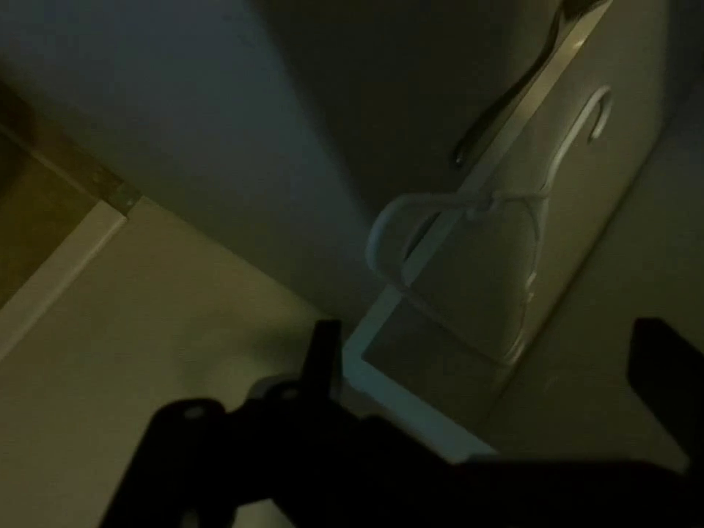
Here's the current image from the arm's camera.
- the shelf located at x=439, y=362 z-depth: 0.424 metres
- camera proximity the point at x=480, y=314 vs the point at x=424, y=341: The point at x=424, y=341
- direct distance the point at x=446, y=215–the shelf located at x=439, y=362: 0.140 metres
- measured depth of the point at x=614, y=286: 0.676 metres
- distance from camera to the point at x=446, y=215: 0.338 metres
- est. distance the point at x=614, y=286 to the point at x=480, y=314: 0.316 metres
